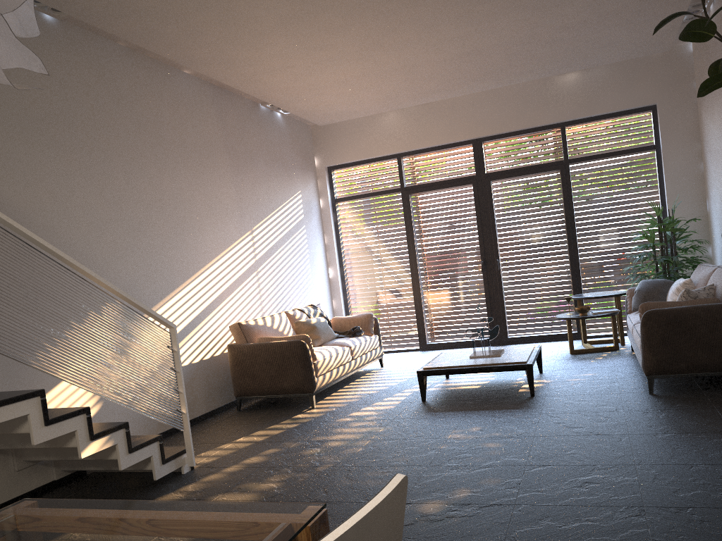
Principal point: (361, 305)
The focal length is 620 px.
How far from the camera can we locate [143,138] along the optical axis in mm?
5744

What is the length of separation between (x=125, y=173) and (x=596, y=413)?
4380 millimetres

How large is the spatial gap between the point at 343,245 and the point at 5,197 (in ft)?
18.7

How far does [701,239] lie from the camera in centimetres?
776

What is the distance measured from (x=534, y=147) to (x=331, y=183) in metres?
3.00

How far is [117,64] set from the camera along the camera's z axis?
551cm

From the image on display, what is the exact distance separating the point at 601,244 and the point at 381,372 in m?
3.43

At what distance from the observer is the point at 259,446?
193 inches

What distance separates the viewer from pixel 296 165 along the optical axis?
8.79m

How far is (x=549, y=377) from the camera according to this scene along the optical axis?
6176 mm

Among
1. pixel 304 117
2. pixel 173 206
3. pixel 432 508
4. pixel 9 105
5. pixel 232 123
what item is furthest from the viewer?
pixel 304 117

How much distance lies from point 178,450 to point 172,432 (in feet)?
4.47

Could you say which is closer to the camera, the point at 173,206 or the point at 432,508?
the point at 432,508

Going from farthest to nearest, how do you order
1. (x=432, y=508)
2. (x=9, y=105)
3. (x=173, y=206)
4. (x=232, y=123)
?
(x=232, y=123) → (x=173, y=206) → (x=9, y=105) → (x=432, y=508)

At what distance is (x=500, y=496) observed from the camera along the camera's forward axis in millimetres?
3294

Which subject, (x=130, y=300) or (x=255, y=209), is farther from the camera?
(x=255, y=209)

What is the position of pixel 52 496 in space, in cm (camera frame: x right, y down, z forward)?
(-212, 131, 428)

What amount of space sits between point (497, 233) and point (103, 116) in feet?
17.7

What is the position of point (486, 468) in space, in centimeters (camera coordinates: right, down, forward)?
(75, 99, 376)

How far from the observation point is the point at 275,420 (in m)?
5.79

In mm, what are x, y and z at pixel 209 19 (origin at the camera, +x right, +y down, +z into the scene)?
(-1210, -2286, 4995)

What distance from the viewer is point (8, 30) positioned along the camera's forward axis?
1048 mm

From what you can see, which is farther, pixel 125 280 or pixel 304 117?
pixel 304 117
